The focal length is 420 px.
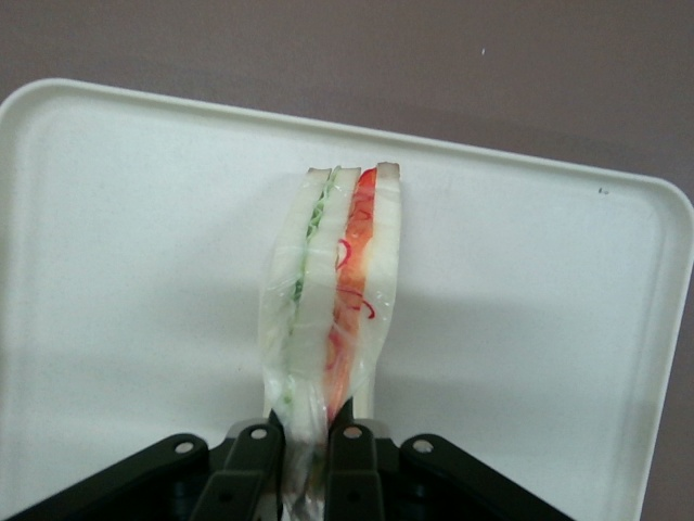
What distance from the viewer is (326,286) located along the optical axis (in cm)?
14.5

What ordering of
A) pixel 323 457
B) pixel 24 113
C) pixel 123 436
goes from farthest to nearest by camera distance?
pixel 123 436 > pixel 24 113 > pixel 323 457

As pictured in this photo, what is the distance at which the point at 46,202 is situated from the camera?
8.48 inches

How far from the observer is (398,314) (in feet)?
0.78

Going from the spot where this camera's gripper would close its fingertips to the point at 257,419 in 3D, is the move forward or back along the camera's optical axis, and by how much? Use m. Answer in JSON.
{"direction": "back", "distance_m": 0.033}

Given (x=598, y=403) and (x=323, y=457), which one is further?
(x=598, y=403)

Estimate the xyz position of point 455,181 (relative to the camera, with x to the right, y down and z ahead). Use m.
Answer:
(0.059, -0.047, 0.233)

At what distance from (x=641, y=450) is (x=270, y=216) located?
0.26m

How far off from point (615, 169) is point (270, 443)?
24.1 cm

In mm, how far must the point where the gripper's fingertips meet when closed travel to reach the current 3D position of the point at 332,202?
79

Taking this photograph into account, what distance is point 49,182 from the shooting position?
21.5 centimetres

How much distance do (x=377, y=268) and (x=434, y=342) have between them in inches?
4.12

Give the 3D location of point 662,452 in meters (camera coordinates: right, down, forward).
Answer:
(0.195, 0.116, 0.262)

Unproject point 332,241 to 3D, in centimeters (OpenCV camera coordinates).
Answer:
(-0.7, -0.9, 15.6)

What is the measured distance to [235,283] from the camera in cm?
22.8

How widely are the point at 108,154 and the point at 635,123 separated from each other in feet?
0.96

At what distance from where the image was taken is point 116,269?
222 millimetres

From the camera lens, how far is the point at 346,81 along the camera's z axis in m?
0.23

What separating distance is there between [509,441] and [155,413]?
0.669ft

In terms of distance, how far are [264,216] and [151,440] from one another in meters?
0.14

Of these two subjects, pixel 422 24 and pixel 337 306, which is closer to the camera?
pixel 337 306

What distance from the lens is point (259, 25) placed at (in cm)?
21.9

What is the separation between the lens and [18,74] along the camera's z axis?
21.1cm

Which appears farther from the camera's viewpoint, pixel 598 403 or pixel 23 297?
pixel 598 403

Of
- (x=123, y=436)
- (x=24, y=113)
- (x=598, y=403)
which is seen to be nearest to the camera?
(x=24, y=113)

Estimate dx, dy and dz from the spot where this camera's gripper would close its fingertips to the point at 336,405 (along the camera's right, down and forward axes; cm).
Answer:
(0.8, -0.8, -3.0)

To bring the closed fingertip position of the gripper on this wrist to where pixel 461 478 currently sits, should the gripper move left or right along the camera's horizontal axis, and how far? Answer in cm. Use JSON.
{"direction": "right", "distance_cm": 3.8}
